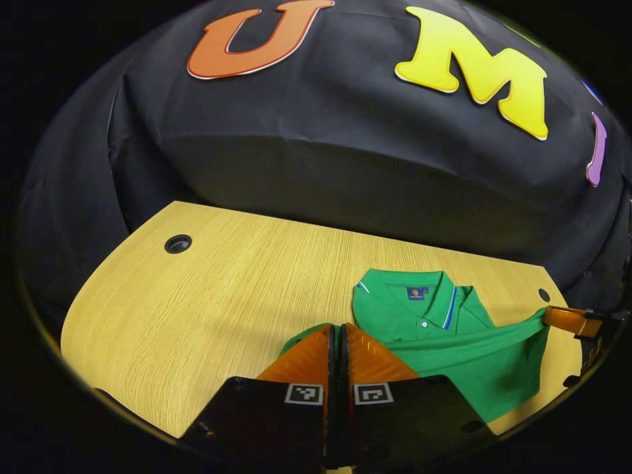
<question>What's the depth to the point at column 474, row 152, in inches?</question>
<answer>About 9.8 inches.</answer>
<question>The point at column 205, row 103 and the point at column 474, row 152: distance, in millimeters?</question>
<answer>Around 484 millimeters, point to point.</answer>
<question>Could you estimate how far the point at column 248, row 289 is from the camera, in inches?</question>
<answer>10.2 inches.</answer>
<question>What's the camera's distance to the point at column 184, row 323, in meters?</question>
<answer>The point at column 184, row 323 sits about 0.200 meters away.</answer>
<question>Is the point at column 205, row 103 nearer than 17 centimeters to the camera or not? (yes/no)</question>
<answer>No</answer>
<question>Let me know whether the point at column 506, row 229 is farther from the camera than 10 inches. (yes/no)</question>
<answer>Yes</answer>
